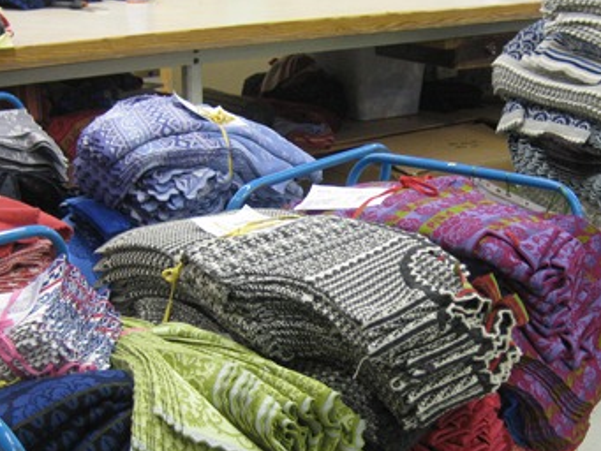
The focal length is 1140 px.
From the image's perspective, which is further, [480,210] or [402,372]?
[480,210]

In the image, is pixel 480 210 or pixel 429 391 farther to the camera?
pixel 480 210

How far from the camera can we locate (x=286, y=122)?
396 cm

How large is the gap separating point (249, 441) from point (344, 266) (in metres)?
0.27

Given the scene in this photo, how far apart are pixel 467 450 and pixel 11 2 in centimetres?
251

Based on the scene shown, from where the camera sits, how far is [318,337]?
53.6 inches

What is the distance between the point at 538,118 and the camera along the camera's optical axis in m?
3.09

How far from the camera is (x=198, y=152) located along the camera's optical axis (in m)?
2.15

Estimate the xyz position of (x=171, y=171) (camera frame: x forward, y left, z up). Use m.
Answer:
(2.13, 0.24, 0.10)

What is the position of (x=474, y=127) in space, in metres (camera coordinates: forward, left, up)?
(4.38, -0.67, 0.38)

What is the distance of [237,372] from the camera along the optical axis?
4.19ft

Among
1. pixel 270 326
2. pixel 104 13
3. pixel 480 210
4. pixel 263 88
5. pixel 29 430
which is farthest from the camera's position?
pixel 263 88

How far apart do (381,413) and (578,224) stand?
0.54 m

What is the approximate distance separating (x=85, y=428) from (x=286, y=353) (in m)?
0.29

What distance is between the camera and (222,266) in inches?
56.6

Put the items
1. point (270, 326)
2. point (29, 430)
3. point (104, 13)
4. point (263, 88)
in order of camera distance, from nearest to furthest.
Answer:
point (29, 430)
point (270, 326)
point (104, 13)
point (263, 88)

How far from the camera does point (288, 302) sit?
4.49ft

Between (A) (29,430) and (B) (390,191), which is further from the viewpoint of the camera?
(B) (390,191)

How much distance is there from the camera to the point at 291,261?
141 centimetres

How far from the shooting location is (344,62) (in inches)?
177

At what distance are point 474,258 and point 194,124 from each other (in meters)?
0.81

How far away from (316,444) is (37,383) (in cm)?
31

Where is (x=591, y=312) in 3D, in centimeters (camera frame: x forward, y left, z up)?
(171, -44, -13)
